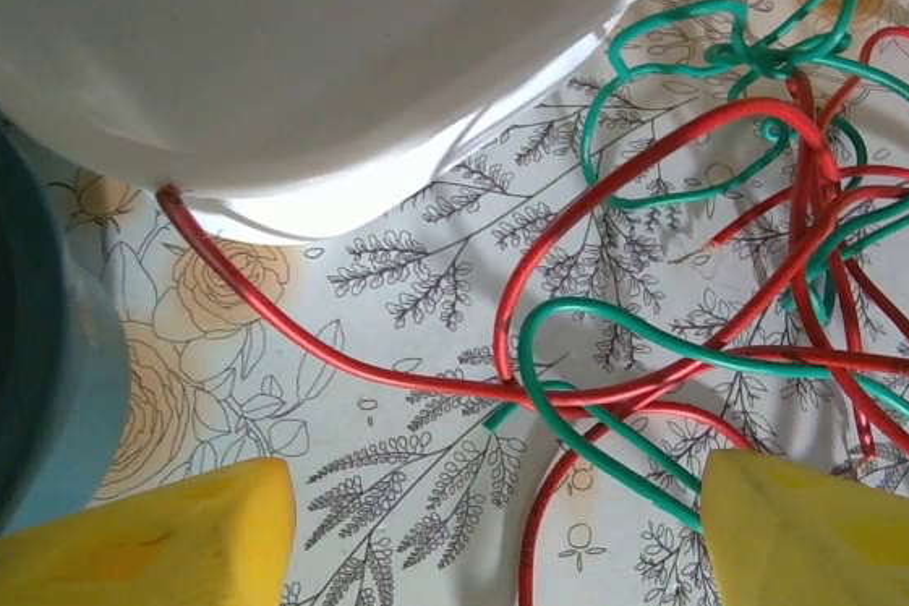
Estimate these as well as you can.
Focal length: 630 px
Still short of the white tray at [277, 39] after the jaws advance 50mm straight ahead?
yes
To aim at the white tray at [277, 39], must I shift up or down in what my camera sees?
up
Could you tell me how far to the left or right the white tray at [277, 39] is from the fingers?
left 60mm
